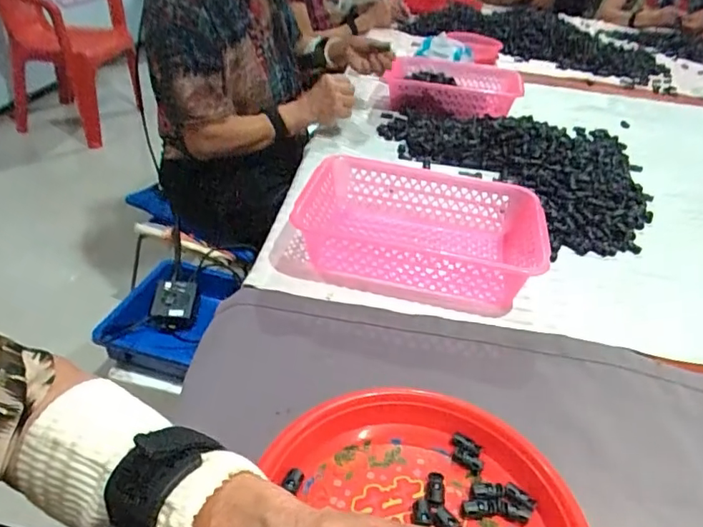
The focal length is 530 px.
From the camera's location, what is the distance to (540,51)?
67.33 inches

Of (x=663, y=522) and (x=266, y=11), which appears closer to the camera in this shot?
(x=663, y=522)

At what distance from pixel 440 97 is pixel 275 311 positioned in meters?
0.763

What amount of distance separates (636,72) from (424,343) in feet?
5.525

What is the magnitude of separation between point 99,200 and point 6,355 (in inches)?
73.98

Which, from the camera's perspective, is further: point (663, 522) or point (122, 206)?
point (122, 206)

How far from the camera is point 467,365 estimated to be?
0.571 meters

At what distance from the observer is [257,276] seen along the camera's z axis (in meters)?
0.652

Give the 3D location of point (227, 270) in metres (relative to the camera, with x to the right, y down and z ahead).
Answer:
(-0.256, 0.016, 1.093)

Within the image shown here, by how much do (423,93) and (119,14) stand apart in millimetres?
1659

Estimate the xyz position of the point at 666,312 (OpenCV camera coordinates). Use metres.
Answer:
(0.419, 0.065, 0.702)

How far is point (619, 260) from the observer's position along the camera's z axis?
78.1 centimetres

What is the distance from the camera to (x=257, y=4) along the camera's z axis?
100.4cm

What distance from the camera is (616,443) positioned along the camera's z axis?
1.616 ft

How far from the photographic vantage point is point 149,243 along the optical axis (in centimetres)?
117.5

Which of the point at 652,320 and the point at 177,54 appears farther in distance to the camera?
the point at 177,54

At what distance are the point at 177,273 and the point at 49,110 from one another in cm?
145.1

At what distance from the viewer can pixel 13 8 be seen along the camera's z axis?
1.745m

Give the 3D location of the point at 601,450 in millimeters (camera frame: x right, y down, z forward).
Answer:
(231, 173, 487)

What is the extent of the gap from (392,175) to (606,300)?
0.345 metres

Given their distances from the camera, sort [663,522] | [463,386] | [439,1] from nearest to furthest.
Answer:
[663,522] < [463,386] < [439,1]

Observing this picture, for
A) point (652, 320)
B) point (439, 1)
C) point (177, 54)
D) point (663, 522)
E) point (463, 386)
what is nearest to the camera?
point (663, 522)

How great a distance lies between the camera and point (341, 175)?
80.9cm
